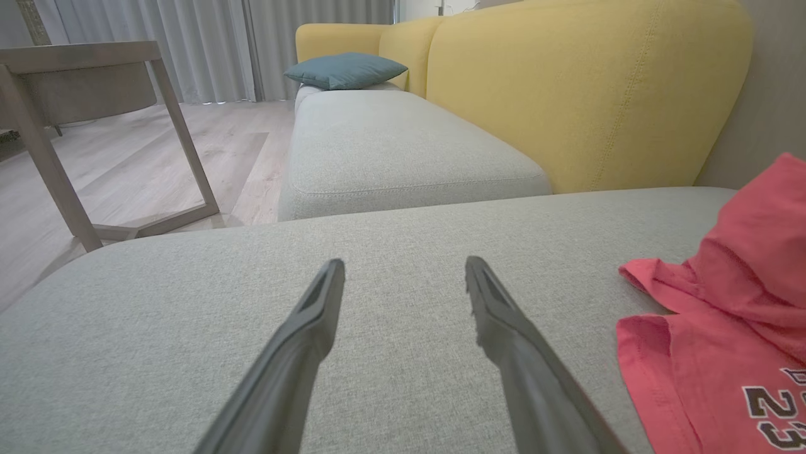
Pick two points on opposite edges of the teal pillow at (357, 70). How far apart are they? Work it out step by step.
Actual span: about 65.2 cm
Opposite edges: (284, 73), (407, 69)
Apparent span = sqrt((407 - 284)^2 + (73 - 69)^2) = 123 px
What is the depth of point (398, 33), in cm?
187.8
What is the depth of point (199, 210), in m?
1.083
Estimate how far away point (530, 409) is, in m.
0.061
